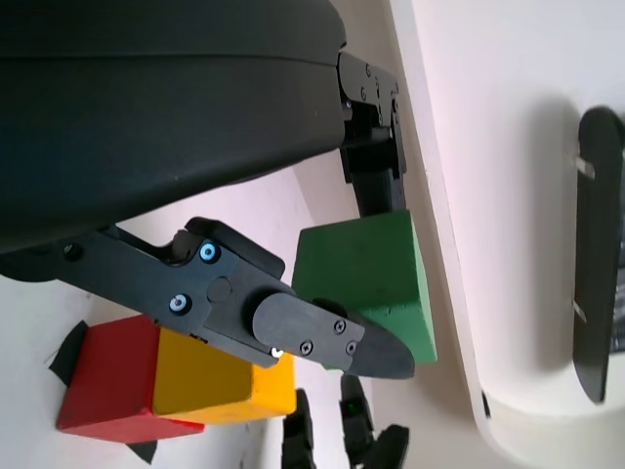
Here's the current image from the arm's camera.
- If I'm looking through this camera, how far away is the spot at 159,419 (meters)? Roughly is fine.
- 0.16 meters
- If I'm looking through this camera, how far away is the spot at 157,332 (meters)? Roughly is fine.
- 0.17 meters
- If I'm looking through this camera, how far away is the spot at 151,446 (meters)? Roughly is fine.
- 0.21 meters
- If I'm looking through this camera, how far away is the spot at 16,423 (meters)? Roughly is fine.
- 0.15 meters
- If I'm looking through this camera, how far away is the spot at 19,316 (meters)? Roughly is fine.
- 0.16 meters
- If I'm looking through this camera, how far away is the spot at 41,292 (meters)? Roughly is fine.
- 0.17 meters
